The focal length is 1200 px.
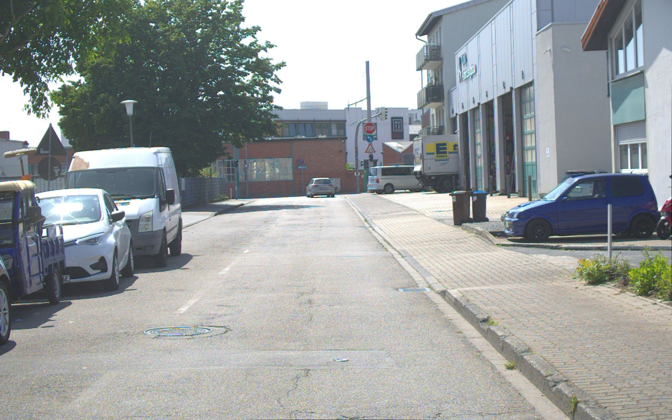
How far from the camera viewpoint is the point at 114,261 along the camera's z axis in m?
17.5

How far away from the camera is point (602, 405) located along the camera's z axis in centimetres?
743

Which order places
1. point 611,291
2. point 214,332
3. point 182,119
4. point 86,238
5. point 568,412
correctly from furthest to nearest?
point 182,119, point 86,238, point 611,291, point 214,332, point 568,412

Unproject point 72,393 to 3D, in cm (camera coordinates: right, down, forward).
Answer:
(-194, 138, 890)

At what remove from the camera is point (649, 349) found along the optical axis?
966cm

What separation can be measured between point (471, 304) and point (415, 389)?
506 cm

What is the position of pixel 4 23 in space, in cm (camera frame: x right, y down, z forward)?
(-859, -472, 3125)

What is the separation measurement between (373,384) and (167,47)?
57.6 meters

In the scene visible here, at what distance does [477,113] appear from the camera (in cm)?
7137

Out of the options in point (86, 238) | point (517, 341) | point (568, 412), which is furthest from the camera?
point (86, 238)

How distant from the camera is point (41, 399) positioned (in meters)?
8.76

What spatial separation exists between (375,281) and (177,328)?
255 inches

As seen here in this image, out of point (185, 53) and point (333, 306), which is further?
point (185, 53)

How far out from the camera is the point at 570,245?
24651 millimetres

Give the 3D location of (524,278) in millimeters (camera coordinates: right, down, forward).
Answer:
(2826, 1077, 17791)

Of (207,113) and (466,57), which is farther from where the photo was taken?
(466,57)

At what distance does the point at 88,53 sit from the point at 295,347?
2152 centimetres

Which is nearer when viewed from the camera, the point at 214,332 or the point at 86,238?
the point at 214,332

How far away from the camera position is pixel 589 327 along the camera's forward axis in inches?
448

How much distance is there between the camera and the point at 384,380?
9.33 m

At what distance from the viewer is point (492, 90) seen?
208ft

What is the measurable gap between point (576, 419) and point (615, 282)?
317 inches

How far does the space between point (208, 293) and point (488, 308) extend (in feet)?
16.0
